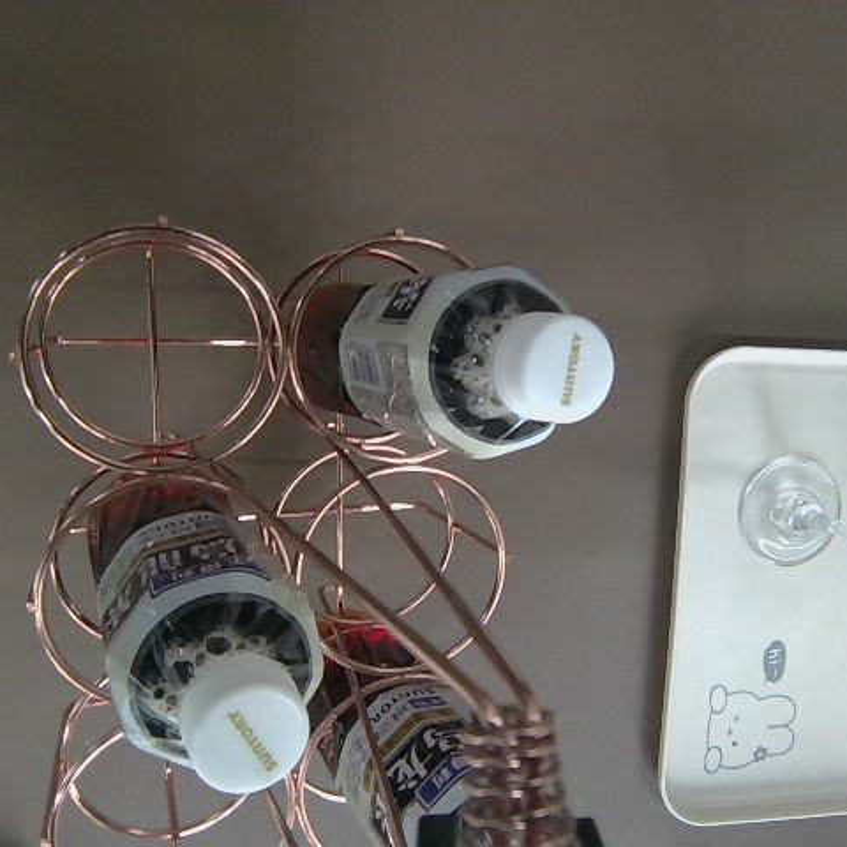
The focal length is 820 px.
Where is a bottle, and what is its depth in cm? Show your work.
Location: (472, 362)
Edges: (446, 274), (465, 455)
Size in pixels = √((465 - 446)² + (455 - 274)²) = 182 px
Physical size ≈ 5.9 cm
Distance = focal length × physical size / size in pixels = 820 × 5.9 / 182 = 26.6 cm
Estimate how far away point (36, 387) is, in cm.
42.9
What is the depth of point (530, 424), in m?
0.247
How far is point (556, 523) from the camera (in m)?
0.495
